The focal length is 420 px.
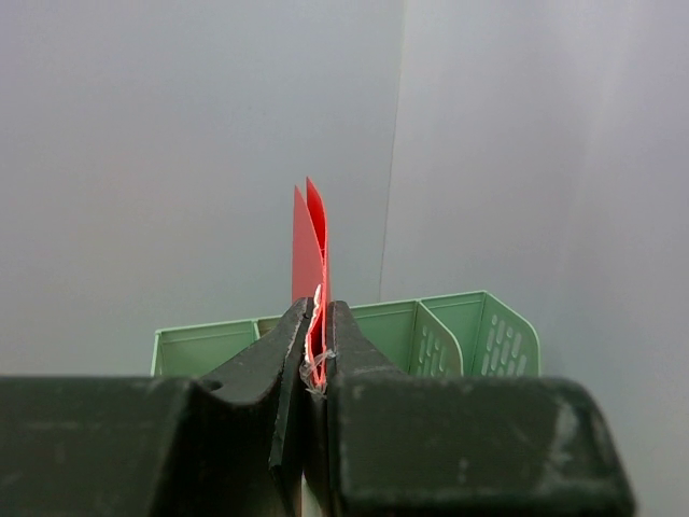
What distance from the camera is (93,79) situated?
36.3cm

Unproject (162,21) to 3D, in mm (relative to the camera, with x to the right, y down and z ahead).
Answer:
(-157, -217, 376)

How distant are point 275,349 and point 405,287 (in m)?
0.54

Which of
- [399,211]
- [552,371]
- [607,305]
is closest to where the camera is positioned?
[607,305]

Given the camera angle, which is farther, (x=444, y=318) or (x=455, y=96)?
(x=455, y=96)

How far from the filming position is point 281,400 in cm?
7.1

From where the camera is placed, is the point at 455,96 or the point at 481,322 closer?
the point at 481,322

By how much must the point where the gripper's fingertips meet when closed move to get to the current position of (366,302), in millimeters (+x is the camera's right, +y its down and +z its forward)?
(52, 44, 504)

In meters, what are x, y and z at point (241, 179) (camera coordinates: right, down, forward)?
(-0.104, -0.092, 0.465)

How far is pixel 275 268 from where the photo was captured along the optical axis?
0.53 m

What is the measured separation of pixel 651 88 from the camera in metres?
0.36

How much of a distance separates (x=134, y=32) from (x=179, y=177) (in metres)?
0.13

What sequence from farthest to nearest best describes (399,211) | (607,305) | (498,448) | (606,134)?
(399,211) → (607,305) → (606,134) → (498,448)

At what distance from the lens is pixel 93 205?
1.315 ft

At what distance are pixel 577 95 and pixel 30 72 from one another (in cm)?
48.6

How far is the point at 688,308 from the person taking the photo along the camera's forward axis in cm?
38.1

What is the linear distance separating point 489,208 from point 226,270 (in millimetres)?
318

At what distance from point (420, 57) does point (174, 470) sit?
562 mm

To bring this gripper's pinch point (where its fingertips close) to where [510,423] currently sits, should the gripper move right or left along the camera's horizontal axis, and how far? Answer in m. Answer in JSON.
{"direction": "right", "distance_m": 0.018}

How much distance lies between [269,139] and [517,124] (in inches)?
10.57

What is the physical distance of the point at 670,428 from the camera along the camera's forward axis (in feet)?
1.35

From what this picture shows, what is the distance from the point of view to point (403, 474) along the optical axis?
0.03 m

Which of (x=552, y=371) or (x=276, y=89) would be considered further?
(x=552, y=371)

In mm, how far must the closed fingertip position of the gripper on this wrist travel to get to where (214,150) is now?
342

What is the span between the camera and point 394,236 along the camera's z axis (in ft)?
2.02

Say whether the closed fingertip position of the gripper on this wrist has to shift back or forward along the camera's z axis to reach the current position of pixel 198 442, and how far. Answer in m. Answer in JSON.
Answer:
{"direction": "back", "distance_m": 0.109}

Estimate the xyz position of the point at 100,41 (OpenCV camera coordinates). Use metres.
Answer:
(-0.201, -0.189, 0.357)
